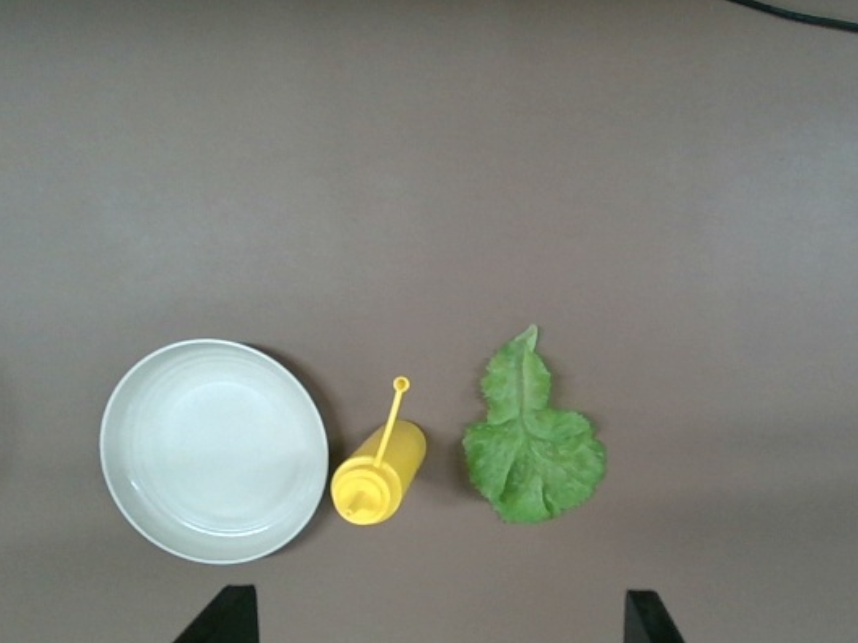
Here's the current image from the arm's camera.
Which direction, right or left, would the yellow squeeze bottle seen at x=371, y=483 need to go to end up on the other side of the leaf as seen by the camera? right
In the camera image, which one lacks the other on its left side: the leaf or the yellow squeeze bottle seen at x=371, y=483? the yellow squeeze bottle
